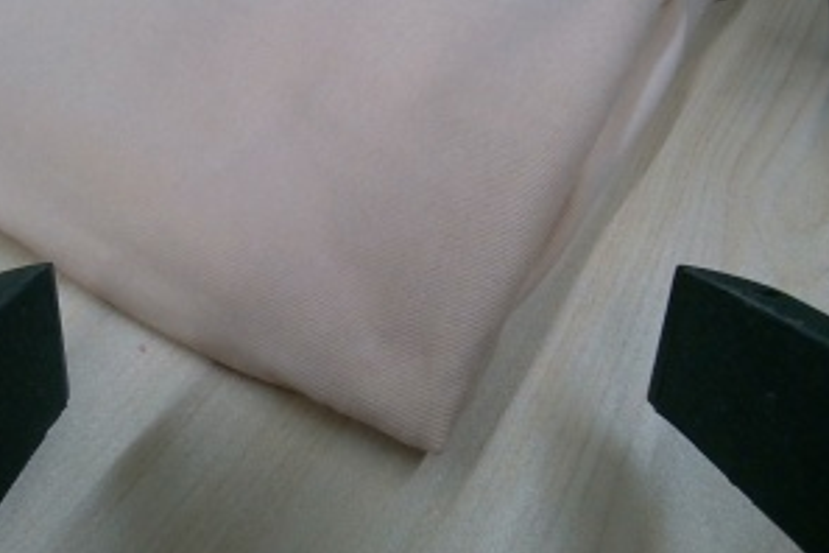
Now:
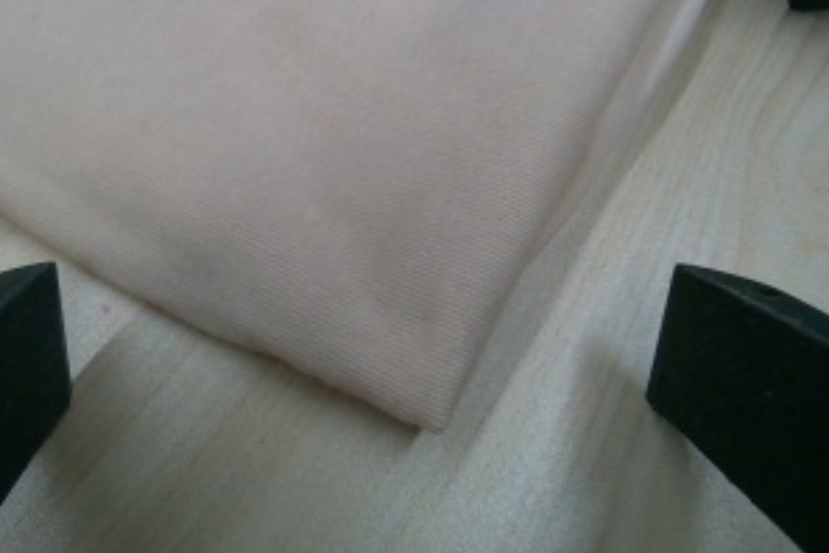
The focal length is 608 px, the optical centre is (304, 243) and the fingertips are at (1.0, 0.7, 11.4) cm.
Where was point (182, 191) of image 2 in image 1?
[210, 243]
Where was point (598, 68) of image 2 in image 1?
[580, 124]
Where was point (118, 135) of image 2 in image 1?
[153, 195]
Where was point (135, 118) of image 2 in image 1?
[168, 180]
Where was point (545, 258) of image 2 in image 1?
[538, 297]
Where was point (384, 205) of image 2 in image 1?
[387, 252]
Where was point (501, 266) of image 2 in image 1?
[491, 304]
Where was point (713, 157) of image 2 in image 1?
[693, 202]
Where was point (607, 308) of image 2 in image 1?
[596, 342]
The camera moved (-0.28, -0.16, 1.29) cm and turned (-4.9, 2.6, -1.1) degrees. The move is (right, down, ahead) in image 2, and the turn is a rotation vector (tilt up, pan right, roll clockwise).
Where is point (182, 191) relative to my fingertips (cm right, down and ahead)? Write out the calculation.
Match in image 1: (210, 243)
Lens distortion: small
Without the rotation = (210, 243) rotated by (4.9, -2.6, 1.1) degrees = (182, 189)
Shift in y = 189 − 191 = -2 px, too small to triangulate
Depth by eye ≈ 11.4 cm
Right of the camera = (x − centre x) × depth ÷ focal length = (182 − 304) × 11.4 ÷ 608 = -2.3 cm
Down from the camera = (y − centre y) × depth ÷ focal length = (191 − 243) × 11.4 ÷ 608 = -1.0 cm
Offset = (right, down, depth) − fingertips = (-2.3, -1.0, 11.4) − (1.0, 0.7, 11.4) = (-3.3, -1.7, 0.0) cm
If I closed now, would that point be between the fingertips? maybe
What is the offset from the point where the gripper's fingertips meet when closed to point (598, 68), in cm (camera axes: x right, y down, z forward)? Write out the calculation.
Match in image 1: (580, 124)
Lens distortion: small
Without the rotation = (580, 124) rotated by (4.9, -2.6, 1.1) degrees = (555, 77)
Shift in x = 555 − 598 = -43 px
Pixels from centre = 555 − 304 = 251 px
Depth = (focal length × move right − pixels from centre × move ahead) ÷ shift = (608 × (-0.28) − 251 × 1.29) ÷ (-43) = (-170.24 − 323.79) ÷ (-43) = -494.03 ÷ (-43) = 11.5 cm
Right of the camera = (x − centre x) × depth ÷ focal length = (598 − 304) × 11.5 ÷ 608 = 5.6 cm
Down from the camera = (y − centre y) × depth ÷ focal length = (68 − 243) × 11.5 ÷ 608 = -3.3 cm
Offset = (right, down, depth) − fingertips = (5.6, -3.3, 11.5) − (1.0, 0.7, 11.4) = (4.6, -4.0, 0.1) cm
If I closed now, would that point be between the fingertips? no
